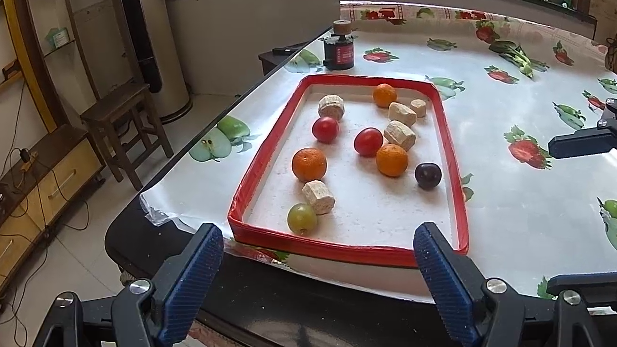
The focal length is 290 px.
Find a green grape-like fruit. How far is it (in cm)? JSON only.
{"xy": [302, 217], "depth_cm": 24.6}
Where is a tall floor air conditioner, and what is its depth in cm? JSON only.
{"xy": [142, 3], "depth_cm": 143.7}
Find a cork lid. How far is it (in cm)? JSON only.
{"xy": [341, 27], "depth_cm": 50.5}
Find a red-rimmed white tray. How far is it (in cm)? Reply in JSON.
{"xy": [455, 163], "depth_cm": 27.8}
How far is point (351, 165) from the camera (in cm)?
32.7
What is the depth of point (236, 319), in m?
0.189
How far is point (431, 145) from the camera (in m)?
0.346
